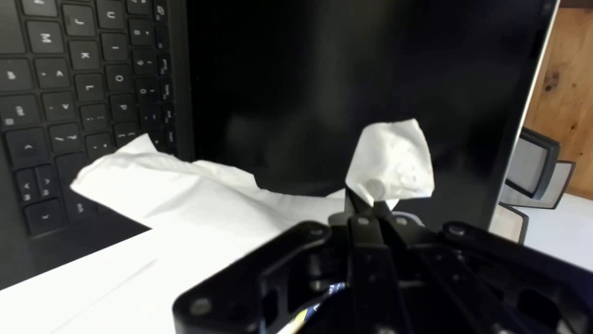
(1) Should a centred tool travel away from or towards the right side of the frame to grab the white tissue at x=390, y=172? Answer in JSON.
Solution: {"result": "towards"}
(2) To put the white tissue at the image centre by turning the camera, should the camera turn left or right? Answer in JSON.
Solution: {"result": "right"}
